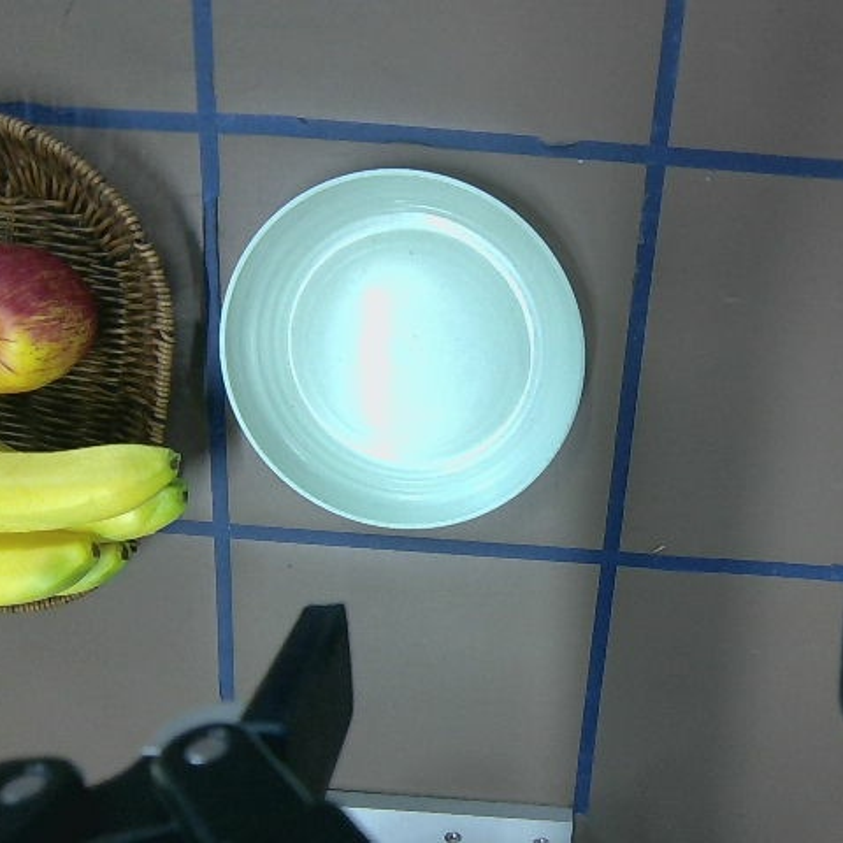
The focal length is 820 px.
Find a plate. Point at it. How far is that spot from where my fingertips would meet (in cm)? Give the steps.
Where the fingertips would meet: pixel (595, 618), depth: about 15.9 cm
Plate: pixel (403, 334), depth: about 45.8 cm
Forward = object depth - fingertip depth = 45.8 - 15.9 = 29.9 cm
Right of the fingertips: about -8.5 cm
Down from the fingertips: about -8.6 cm
Straight-line distance = sqrt(forward^2 + right^2 + down^2) = sqrt(29.9^2 + (-8.5)^2 + (-8.6)^2) = 32.3 cm
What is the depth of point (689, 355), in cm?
46.7
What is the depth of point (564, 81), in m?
0.425
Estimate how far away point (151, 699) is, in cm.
54.1
